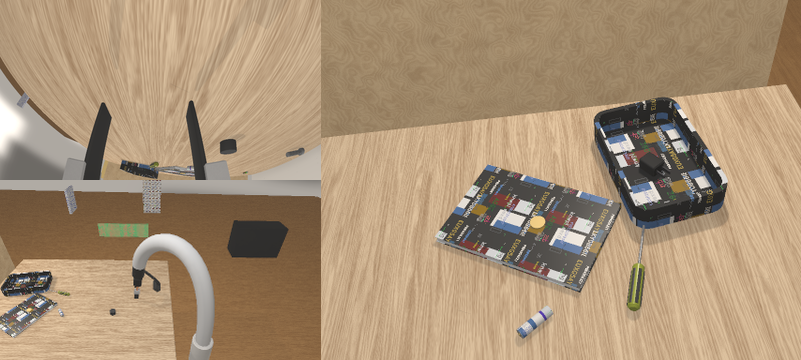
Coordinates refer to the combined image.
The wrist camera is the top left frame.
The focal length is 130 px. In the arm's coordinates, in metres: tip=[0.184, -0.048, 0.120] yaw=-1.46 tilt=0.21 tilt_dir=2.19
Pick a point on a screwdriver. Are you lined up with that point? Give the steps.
Screwdriver: at (154, 165)
Where the gripper would land: (151, 92)
Error right in the picture ≈ -0.016 m (as if seen from straight overhead; perspective puts the point's pixel right of the landing spot)
Error up in the picture ≈ -0.358 m
Picture right, in the arm's axes = (cos(yaw), sin(yaw)) = (cos(-1.46), sin(-1.46)) = (0.111, -0.994)
Picture up, in the arm's axes = (-sin(yaw), cos(yaw)) = (0.994, 0.111)
Move = error right × picture right + error up × picture up = -0.016 × (0.111, -0.994) + (-0.358) × (0.994, 0.111) = (-0.358, -0.024) m
Goal = tip + move = (0.184, -0.048) + (-0.358, -0.024) = (-0.174, -0.072) m
Distance to move = √((-0.358)² + (-0.024)²) = 0.359 m
Lined up (within 0.02 m)? 0.359 ≥ 0.02, so no
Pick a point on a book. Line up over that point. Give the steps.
Book: at (177, 168)
Where the gripper would land: (151, 92)
Error right in the picture ≈ 0.066 m
Error up in the picture ≈ -0.407 m
Picture right, in the arm's axes = (cos(yaw), sin(yaw)) = (cos(-1.46), sin(-1.46)) = (0.111, -0.994)
Picture up, in the arm's axes = (-sin(yaw), cos(yaw)) = (0.994, 0.111)
Move = error right × picture right + error up × picture up = 0.066 × (0.111, -0.994) + (-0.407) × (0.994, 0.111) = (-0.397, -0.111) m
Goal = tip + move = (0.184, -0.048) + (-0.397, -0.111) = (-0.213, -0.159) m
Distance to move = √((-0.397)² + (-0.111)²) = 0.412 m
Lined up already (within 0.02 m)? 0.412 ≥ 0.02, so no
